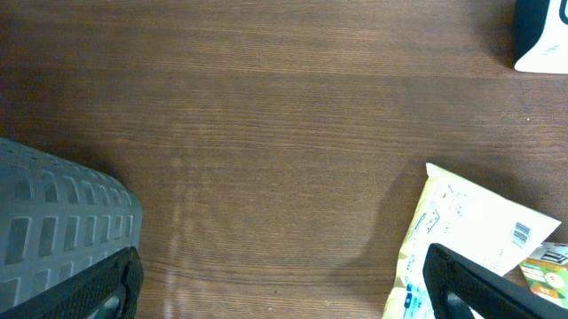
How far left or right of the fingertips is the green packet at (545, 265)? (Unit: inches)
10.7 inches to the right
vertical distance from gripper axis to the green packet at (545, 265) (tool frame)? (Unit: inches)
6.2 inches down
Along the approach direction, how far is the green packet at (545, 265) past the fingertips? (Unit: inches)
Approximately 5.9 inches
